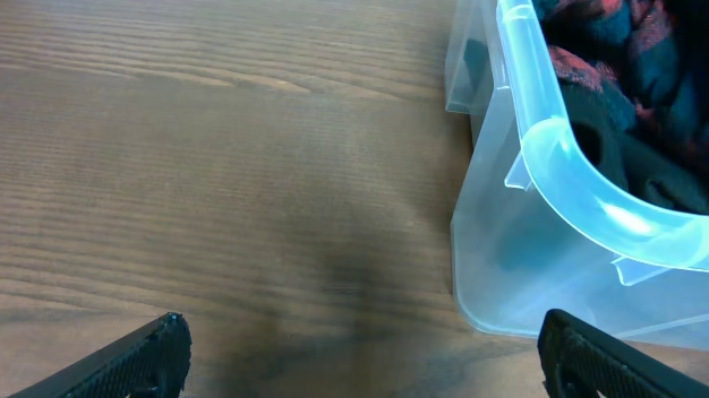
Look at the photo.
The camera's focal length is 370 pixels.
measured depth of pixel (x=310, y=169) (cm):
25.1
measured depth of pixel (x=590, y=167) (cm):
8.6
pixel (x=67, y=239) distance from viewpoint (cm):
21.0
estimated 3D distance, pixel (x=413, y=190) to pixel (x=590, y=167) (cm):
16.2
camera-to-pixel (x=267, y=95) distance (cm):
28.9
d(pixel (x=155, y=75), pixel (x=67, y=239)) (cm):
14.8
distance pixel (x=126, y=352) to pixel (x=310, y=169) (cm):
18.5
